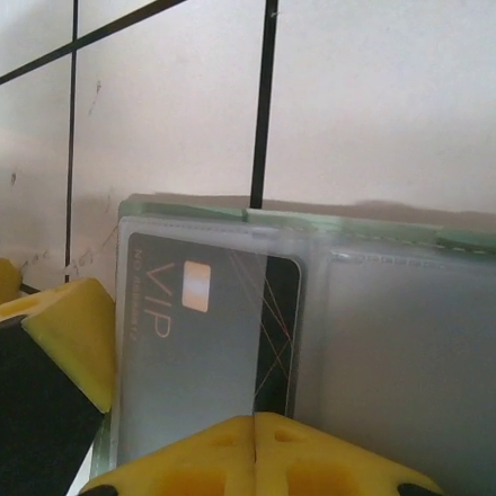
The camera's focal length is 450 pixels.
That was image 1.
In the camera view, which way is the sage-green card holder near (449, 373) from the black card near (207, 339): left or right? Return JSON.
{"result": "right"}
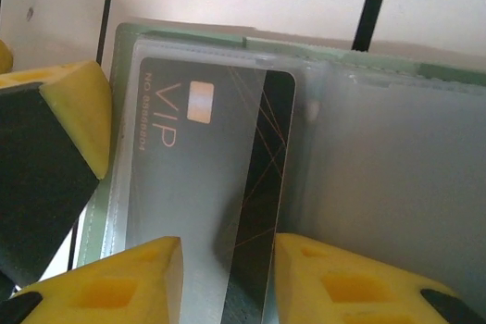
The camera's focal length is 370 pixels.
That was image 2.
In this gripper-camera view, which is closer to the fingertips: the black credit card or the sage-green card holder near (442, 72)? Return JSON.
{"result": "black credit card"}
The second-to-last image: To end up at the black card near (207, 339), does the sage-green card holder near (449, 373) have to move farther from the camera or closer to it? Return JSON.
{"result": "farther"}
